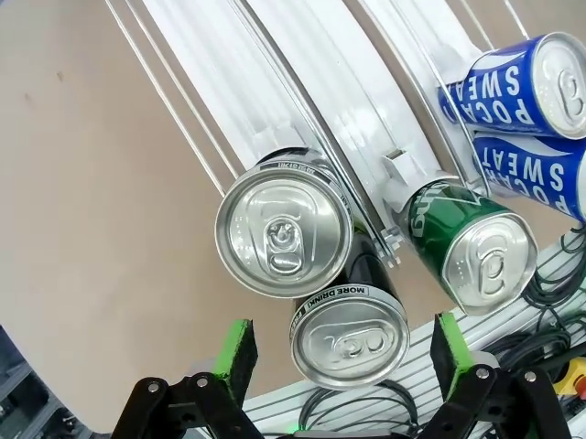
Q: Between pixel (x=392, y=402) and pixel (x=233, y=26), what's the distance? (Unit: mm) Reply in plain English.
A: The real-world distance between pixel (x=392, y=402) and pixel (x=233, y=26) is approximately 588 mm.
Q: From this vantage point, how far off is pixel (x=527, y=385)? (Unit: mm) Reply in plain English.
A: From where the picture was taken, pixel (x=527, y=385) is about 80 mm away.
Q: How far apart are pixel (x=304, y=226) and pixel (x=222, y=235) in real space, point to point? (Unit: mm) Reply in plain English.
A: Measured point to point, pixel (x=304, y=226) and pixel (x=222, y=235) are 33 mm apart.
